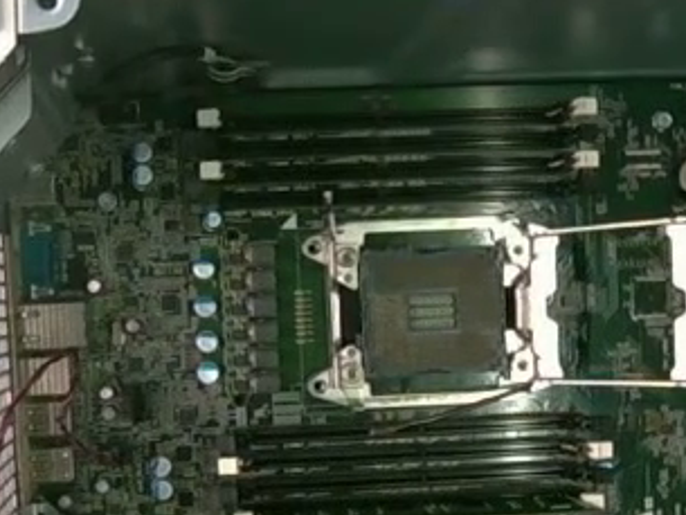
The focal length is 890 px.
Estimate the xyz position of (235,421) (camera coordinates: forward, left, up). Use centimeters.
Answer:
(35.0, 4.3, -6.6)

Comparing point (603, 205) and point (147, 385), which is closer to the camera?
point (147, 385)

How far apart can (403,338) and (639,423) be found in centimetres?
10.6

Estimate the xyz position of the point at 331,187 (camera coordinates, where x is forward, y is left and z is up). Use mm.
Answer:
(363, 5, 27)

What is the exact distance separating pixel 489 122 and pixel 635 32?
0.068 metres

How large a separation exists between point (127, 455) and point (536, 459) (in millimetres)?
166

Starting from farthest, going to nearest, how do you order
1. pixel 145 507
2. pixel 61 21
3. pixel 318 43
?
1. pixel 145 507
2. pixel 318 43
3. pixel 61 21

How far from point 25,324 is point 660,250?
257 millimetres

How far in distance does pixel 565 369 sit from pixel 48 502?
0.701 ft

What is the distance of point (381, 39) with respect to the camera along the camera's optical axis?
0.993ft

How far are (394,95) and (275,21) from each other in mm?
112

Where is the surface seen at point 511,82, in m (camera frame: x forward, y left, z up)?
(0.376, -0.066, 0.069)

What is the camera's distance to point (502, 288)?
37.1cm

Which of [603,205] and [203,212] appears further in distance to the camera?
[603,205]

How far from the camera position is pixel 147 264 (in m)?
0.349

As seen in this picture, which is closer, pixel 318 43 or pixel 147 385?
pixel 318 43

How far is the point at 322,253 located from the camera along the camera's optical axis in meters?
0.361

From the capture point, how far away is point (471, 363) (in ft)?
1.206

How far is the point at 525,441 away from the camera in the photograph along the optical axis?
368mm

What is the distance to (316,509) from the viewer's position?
0.350 m

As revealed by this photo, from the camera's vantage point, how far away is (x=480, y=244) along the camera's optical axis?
0.372 meters

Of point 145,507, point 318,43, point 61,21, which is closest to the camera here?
point 61,21

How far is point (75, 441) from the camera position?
0.306 metres
